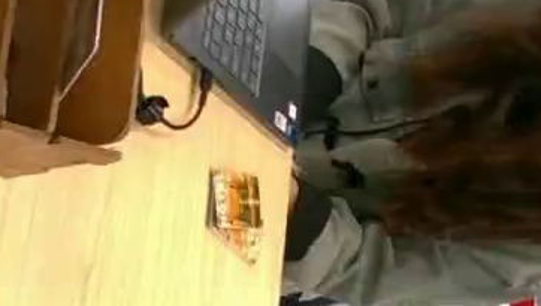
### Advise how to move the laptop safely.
Unplug any attached cable first, then support it from underneath with a firm, level grip.

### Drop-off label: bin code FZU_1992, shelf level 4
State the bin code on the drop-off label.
The bin code is FZU_1992.

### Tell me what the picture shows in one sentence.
A sideways view of a light wooden table with part of a dark laptop, a black cable, a brown wooden holder and a small orange patterned packet, with a person in grey clothing beside it.

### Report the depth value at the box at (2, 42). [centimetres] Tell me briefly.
The box at (2, 42) appears at a camera distance of 25.9cm.

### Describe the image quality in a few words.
Blurry, grainy and low resolution.

